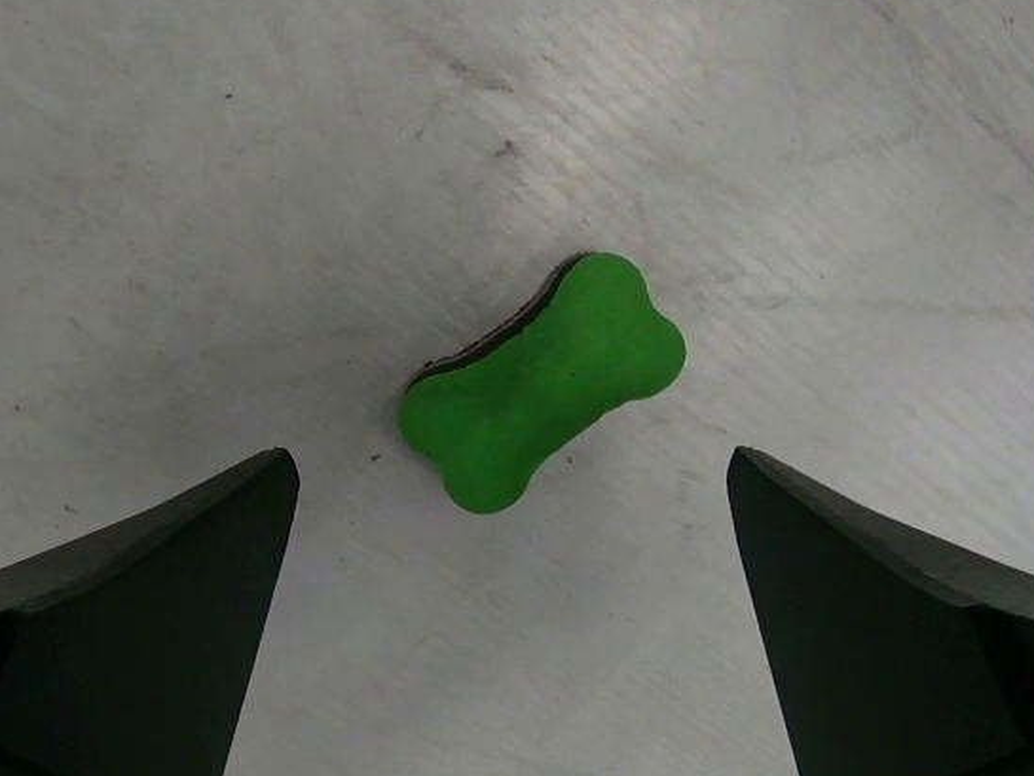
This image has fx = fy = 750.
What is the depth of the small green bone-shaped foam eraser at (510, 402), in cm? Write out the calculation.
Physical size ≈ 6.9 cm
Opposite edges: (432, 462), (650, 297)
Size in pixels = √((650 - 432)² + (462 - 297)²) = 273 px
Distance from the camera = focal length × physical size / size in pixels = 750 × 6.9 / 273 = 19.0 cm
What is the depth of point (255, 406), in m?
0.20
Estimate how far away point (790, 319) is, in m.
0.21
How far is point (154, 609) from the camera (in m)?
0.09
